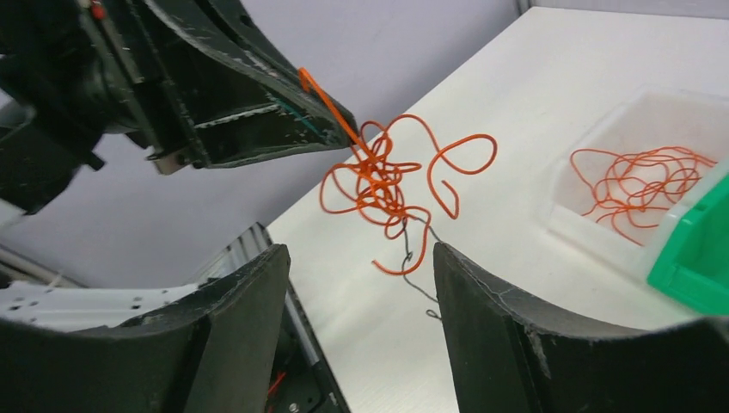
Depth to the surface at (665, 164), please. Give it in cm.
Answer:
Depth: 41.0 centimetres.
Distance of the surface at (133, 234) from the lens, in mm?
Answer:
Its depth is about 662 millimetres.
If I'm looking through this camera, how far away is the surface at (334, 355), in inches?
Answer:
Roughly 18.6 inches.
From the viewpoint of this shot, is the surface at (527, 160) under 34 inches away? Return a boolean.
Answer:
True
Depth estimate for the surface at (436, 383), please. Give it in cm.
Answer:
Maybe 39.0 centimetres.
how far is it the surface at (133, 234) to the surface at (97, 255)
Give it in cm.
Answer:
Around 6.9 centimetres, point to point.
